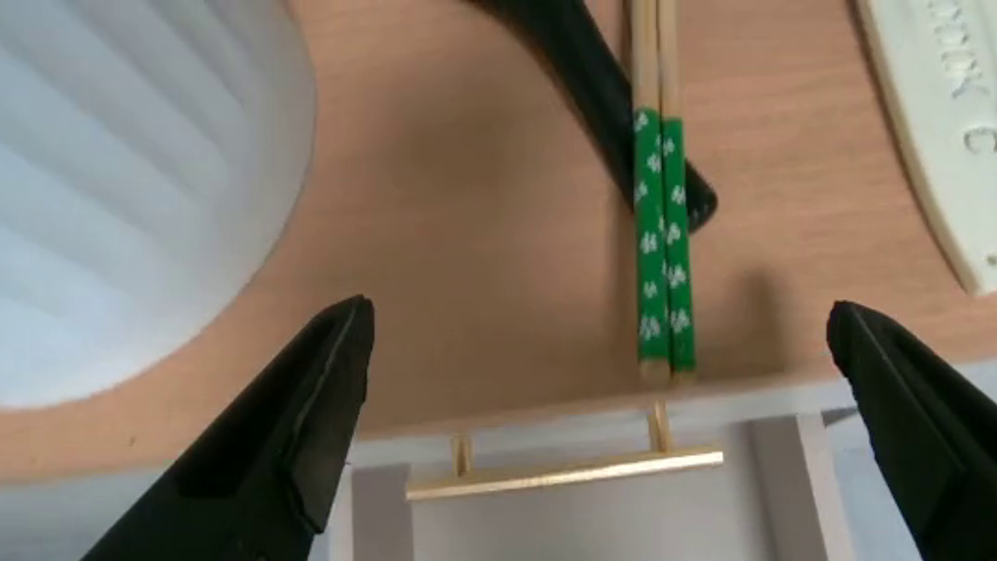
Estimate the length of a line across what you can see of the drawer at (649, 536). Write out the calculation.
True size ~ 35.5 cm
Edge pixels: (330, 543), (847, 533)
Size in the image = sqrt((847 - 330)**2 + (543 - 533)**2) = 517 px
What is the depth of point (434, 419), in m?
0.175
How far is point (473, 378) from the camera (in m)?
0.177
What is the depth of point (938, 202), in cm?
17.5
